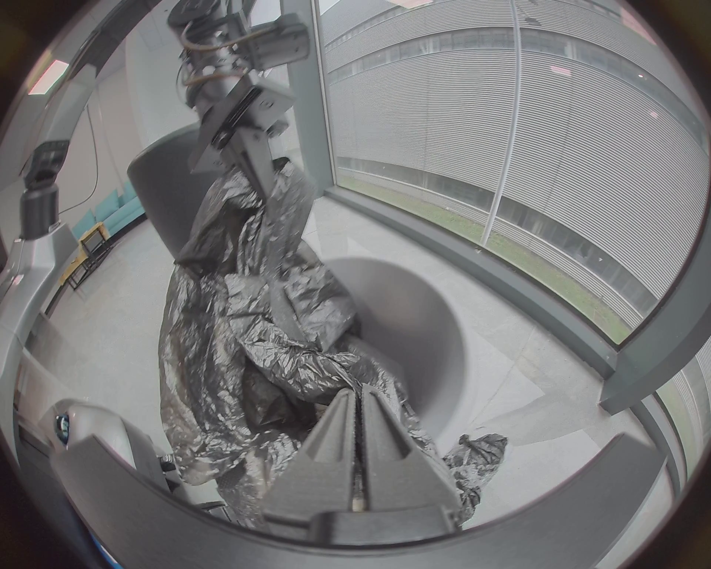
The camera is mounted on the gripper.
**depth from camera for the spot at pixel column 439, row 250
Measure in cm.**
56.6

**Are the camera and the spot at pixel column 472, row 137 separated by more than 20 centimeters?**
yep

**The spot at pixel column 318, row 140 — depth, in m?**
0.837

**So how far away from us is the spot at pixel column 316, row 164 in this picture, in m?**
0.915

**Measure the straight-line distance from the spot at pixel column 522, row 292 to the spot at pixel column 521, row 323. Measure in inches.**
3.1

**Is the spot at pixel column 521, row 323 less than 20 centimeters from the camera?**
nope

